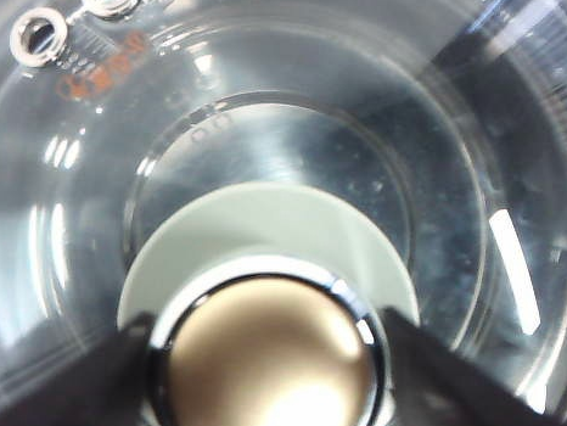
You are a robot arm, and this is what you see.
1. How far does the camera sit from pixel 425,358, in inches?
About 4.0 inches.
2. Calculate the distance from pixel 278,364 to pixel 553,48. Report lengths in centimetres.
About 12.2 centimetres.
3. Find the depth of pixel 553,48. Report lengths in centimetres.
About 15.9 centimetres.
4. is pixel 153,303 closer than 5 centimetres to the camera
No.
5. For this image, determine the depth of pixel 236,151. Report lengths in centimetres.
About 25.3 centimetres.
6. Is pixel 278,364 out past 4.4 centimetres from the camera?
Yes.
